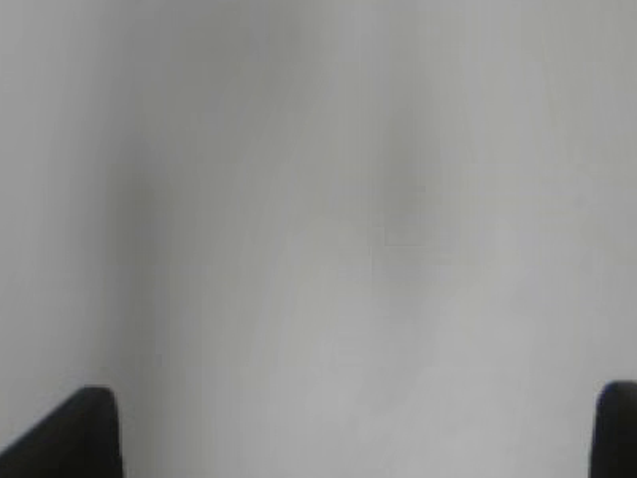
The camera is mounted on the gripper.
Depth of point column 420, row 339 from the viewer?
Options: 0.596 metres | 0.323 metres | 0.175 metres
0.323 metres

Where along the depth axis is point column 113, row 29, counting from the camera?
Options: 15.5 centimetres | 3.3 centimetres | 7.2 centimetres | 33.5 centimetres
33.5 centimetres

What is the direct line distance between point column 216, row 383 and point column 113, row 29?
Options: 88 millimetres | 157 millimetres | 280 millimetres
157 millimetres

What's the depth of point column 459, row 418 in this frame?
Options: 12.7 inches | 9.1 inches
12.7 inches

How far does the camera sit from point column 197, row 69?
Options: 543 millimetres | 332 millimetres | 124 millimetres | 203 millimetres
332 millimetres

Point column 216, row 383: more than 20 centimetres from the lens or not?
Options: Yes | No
Yes

